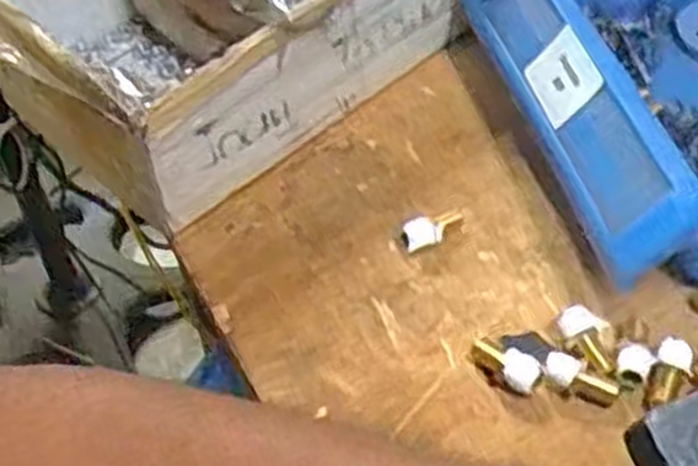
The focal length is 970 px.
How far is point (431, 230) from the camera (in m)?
0.41
